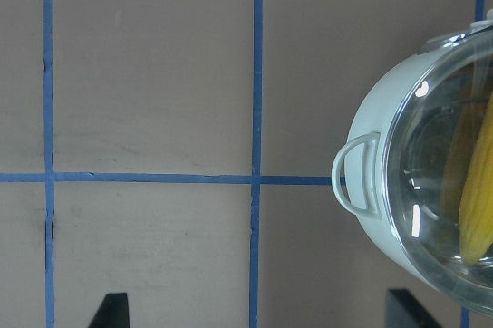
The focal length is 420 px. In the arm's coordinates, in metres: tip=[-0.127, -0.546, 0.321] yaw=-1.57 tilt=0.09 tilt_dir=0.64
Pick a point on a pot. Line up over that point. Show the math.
Pot: pixel (367, 126)
Where the gripper would land: (247, 191)
Error right in the image ≈ 0.110 m
Error up in the image ≈ 0.071 m
Image right, in the arm's axes = (cos(yaw), sin(yaw)) = (cos(-1.57), sin(-1.57)) = (0.001, -1.000)
Image up, in the arm's axes = (-sin(yaw), cos(yaw)) = (1.000, 0.001)
Move = error right · image right + error up · image up = 0.110 · (0.001, -1.000) + 0.071 · (1.000, 0.001) = (0.071, -0.110) m
Target = tip + move = (-0.127, -0.546) + (0.071, -0.110) = (-0.056, -0.656) m
Length of the move = √(0.071² + (-0.110)²) = 0.131 m
Lined up already (within 0.02 m)? 0.131 ≥ 0.02, so no
